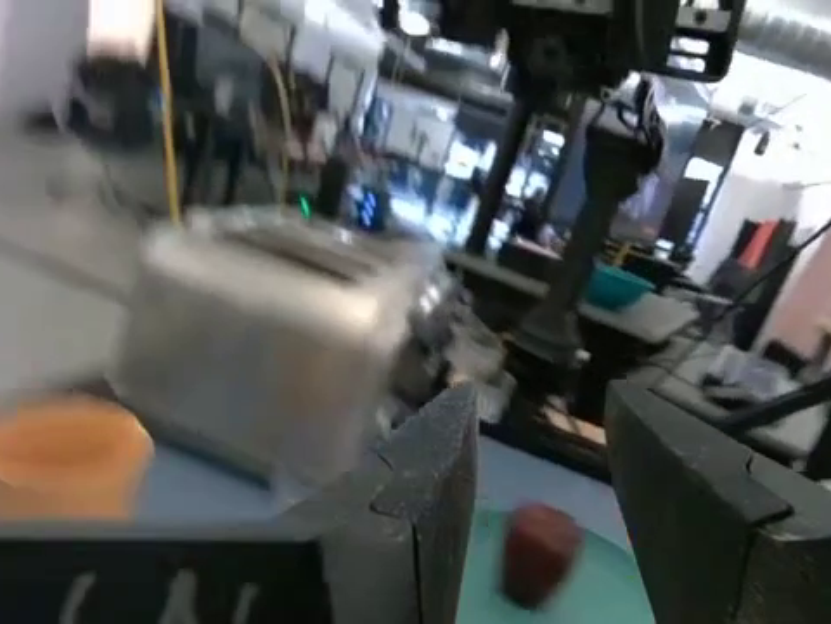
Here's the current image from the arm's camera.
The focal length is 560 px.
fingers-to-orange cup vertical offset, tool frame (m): down by 0.137
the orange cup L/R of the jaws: left
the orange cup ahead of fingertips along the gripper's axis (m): 0.192
